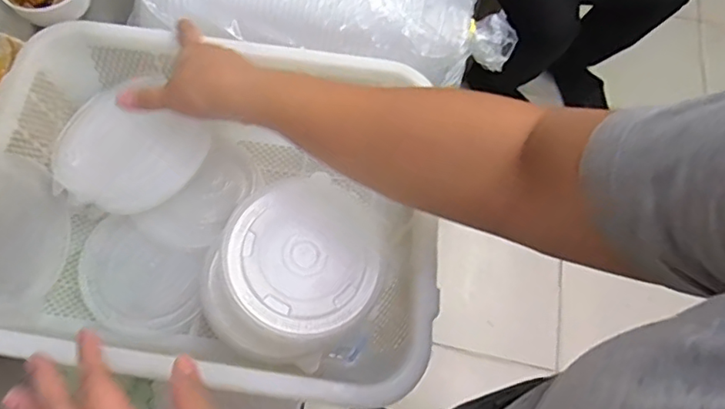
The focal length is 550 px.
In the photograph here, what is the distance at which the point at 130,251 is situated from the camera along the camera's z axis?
517 millimetres

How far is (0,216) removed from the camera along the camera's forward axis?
0.46m

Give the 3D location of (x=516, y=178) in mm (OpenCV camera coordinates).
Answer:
(94, -16, 353)

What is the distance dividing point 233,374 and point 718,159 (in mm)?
326

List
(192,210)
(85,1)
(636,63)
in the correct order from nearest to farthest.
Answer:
(192,210)
(85,1)
(636,63)

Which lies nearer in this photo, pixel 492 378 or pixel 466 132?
pixel 466 132

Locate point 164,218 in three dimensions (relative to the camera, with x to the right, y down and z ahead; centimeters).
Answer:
(-19.6, 1.4, 52.6)

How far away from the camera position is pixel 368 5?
1.727 ft

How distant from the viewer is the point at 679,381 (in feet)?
0.65

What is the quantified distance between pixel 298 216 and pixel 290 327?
0.10 meters

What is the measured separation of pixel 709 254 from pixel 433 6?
37.5cm

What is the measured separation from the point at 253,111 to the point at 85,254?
0.843 feet

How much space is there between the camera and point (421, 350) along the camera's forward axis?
426 mm

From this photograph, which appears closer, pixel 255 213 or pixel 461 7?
pixel 255 213

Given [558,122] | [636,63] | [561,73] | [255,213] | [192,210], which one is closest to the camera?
[558,122]

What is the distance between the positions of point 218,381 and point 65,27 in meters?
0.36

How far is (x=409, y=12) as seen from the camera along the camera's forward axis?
530mm

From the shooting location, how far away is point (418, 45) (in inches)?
21.18

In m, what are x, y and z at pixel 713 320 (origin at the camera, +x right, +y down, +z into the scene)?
(0.125, 0.042, 0.213)

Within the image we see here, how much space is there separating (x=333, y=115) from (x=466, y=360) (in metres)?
1.09

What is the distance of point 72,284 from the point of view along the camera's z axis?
1.685 feet

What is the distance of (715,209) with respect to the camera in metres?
0.23
